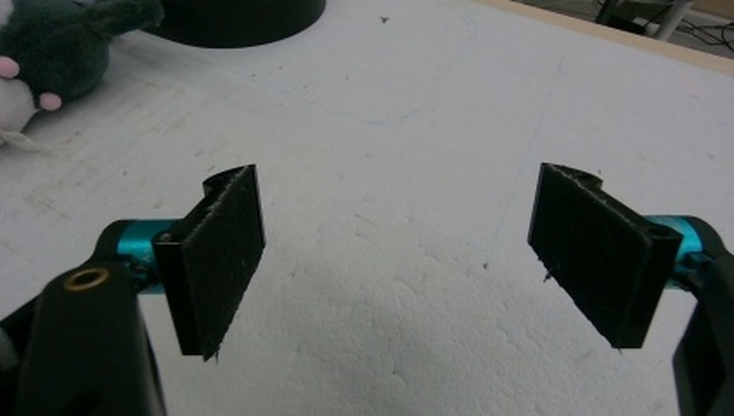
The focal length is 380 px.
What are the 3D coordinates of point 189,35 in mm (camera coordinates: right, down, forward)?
(-127, -124, 269)

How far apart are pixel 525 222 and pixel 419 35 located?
18.3cm

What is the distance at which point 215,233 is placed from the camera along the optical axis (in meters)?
0.08

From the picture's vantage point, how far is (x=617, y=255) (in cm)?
8.1

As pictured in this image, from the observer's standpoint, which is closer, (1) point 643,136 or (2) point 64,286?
(2) point 64,286

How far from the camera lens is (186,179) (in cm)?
19.3

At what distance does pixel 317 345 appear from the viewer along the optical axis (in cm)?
14.3

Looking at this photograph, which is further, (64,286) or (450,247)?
(450,247)

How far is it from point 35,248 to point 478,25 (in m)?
0.33

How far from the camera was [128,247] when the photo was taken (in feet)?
0.26

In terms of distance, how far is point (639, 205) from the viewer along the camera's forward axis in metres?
0.19

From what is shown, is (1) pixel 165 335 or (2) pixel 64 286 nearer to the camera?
(2) pixel 64 286

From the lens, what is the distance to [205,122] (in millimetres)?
221

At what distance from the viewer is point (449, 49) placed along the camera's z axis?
0.28 meters

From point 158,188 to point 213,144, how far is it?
0.04 meters

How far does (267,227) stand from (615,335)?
13.9cm

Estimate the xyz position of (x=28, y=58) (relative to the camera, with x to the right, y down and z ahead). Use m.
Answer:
(-0.179, -0.079, 0.198)
